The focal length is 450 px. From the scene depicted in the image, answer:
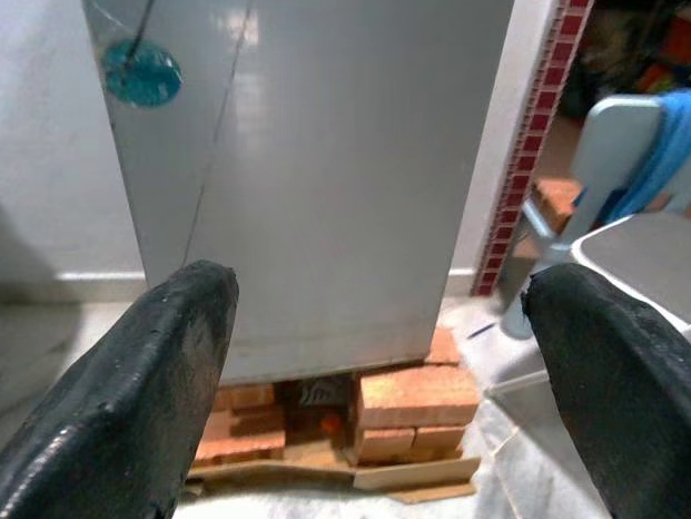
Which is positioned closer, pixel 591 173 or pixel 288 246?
pixel 288 246

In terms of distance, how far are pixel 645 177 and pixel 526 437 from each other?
58.1 centimetres

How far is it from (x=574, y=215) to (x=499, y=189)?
0.190 metres

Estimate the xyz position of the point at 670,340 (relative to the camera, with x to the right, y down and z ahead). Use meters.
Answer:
(0.049, 0.012, 0.067)

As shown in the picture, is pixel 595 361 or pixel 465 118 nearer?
pixel 595 361

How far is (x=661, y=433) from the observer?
6.2cm

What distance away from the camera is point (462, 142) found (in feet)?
1.868

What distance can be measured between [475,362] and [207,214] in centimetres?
80.3

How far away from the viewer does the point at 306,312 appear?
0.686 metres

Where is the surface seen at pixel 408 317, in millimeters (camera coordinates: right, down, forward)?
(106, 98, 758)

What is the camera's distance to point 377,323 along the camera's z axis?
0.746 m

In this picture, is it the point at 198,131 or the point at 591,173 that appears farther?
the point at 591,173

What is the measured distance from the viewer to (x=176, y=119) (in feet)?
1.541

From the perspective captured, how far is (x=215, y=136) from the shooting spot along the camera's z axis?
489mm

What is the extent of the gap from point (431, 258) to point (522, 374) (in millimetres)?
566

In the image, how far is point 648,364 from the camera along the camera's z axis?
65 millimetres

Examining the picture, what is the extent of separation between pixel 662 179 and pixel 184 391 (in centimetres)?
104.3

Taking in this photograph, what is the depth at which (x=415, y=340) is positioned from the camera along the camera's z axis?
2.614 feet

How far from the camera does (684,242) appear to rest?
2.806 ft

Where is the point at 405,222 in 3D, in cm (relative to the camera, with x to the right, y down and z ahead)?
(8.3, -5.2, 62.5)

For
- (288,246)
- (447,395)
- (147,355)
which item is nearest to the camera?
(147,355)

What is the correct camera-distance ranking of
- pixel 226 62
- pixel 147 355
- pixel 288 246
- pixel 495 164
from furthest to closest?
pixel 495 164
pixel 288 246
pixel 226 62
pixel 147 355

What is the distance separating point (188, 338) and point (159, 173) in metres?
0.479
